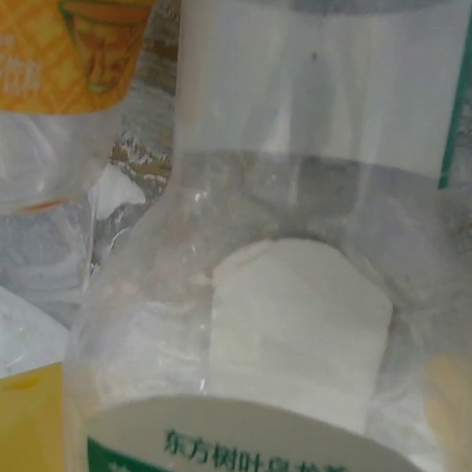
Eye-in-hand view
Q1. A vertical partition drawn in the image halfway between the orange label at (25, 44) and the white-and-green label at (284, 315) splits the picture in two. Which part holds the white-and-green label at (284, 315): left or right?
A1. Right.

Q2. After rotating the image 180 degrees, would the white-and-green label at (284, 315) be shown higher than the orange label at (25, 44)?
A2. Yes.

Q3. Cropping slivers off the image's upper edge, which object is lost sooner, the orange label at (25, 44) or the white-and-green label at (284, 315)?
A3. The orange label.

Q4. With pixel x growing to the right, is the x of the white-and-green label at (284, 315) minus the x of the orange label at (25, 44) positive or negative?
A4. Positive.

